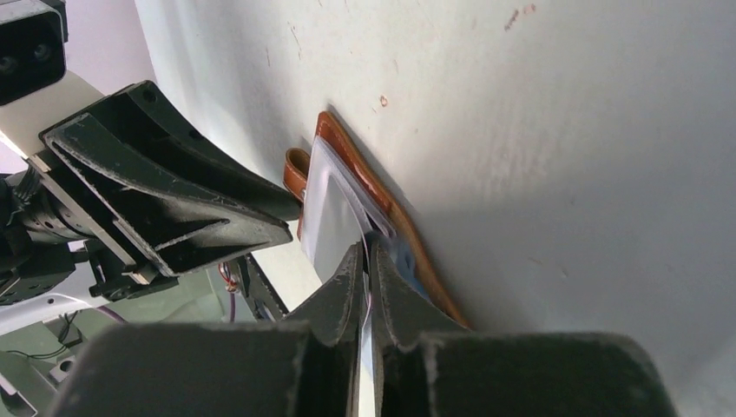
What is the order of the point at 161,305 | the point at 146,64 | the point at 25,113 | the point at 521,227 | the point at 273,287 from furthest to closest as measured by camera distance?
the point at 161,305 → the point at 146,64 → the point at 273,287 → the point at 25,113 → the point at 521,227

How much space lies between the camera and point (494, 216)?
0.359 ft

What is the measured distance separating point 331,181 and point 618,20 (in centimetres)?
12.0

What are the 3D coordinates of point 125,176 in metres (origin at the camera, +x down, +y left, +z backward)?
(-0.016, 0.124, -0.187)

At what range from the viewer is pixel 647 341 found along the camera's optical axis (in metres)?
0.084

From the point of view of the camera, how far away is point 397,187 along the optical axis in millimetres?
145

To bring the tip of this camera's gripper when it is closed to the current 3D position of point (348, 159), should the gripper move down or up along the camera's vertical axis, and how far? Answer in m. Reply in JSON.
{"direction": "up", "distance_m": 0.038}

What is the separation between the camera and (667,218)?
0.239 ft

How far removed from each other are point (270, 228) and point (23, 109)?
0.137 m

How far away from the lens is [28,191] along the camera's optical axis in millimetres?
233

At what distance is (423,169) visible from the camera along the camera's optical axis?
12.9 centimetres

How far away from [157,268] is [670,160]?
0.818 feet

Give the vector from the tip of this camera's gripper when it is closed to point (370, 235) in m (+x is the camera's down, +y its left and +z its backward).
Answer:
(-0.006, -0.001, 0.001)

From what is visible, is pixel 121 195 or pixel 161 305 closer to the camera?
pixel 121 195

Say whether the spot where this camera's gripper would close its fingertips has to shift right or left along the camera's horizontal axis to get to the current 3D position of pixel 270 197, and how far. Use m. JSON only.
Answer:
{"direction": "left", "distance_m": 0.059}

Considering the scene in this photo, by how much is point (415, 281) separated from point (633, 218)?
3.00 inches

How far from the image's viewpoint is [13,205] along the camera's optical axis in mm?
231

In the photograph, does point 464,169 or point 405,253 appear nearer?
point 464,169

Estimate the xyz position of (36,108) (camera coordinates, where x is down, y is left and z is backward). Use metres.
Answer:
(-0.052, 0.173, -0.191)

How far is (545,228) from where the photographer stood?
96 mm

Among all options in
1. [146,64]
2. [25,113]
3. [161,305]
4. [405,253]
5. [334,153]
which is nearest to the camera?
[405,253]

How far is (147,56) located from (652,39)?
0.732 meters

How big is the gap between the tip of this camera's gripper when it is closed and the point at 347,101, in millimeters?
62

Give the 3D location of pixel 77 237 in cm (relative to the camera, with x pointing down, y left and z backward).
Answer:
(1.9, 19.2, -24.2)

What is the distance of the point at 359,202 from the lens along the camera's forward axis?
0.151 meters

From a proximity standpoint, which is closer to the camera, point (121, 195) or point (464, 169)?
point (464, 169)

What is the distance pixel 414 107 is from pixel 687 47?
72 millimetres
